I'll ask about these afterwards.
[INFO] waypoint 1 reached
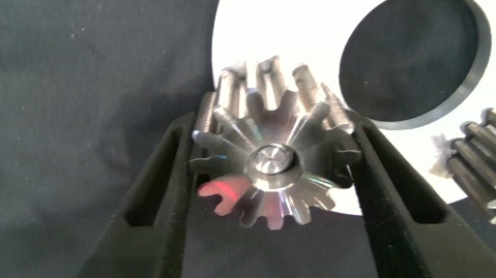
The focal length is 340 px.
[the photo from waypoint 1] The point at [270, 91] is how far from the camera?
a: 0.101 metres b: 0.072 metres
a
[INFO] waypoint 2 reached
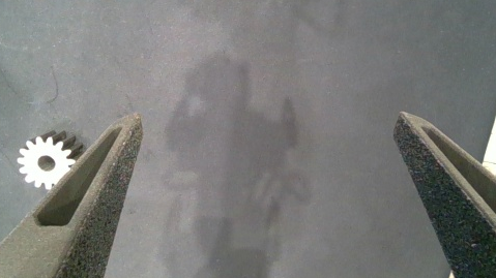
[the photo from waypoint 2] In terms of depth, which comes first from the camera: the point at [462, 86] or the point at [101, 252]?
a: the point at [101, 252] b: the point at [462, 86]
a
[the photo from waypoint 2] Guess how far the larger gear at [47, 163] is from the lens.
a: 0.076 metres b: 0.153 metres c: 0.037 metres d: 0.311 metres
d
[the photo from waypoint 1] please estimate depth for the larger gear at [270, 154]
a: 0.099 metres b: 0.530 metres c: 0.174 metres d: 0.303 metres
a
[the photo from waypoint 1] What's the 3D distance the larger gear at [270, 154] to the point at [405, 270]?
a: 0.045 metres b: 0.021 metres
a
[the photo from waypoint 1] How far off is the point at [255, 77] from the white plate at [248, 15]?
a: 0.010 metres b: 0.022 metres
b
